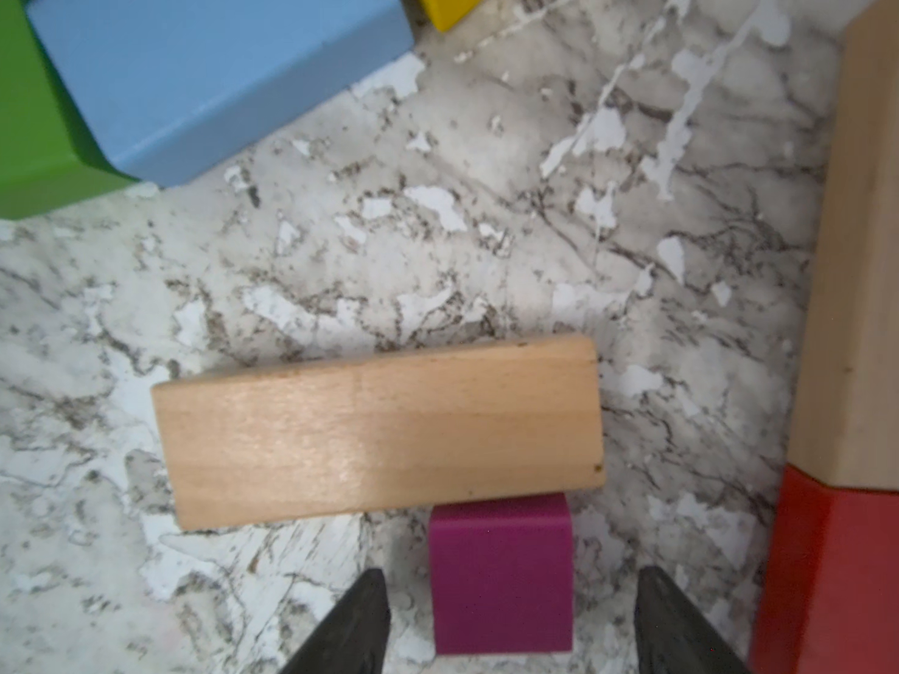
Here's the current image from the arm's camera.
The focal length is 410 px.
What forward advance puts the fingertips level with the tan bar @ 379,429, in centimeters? approx. 0.5 centimeters
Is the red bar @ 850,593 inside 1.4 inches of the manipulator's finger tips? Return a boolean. false
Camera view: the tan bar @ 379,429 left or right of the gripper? left
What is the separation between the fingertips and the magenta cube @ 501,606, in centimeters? approx. 0.8 centimeters
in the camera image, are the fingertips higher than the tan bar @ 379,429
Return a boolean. false
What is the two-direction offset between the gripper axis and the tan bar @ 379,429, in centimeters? 2.5 centimeters left / 4.0 centimeters up
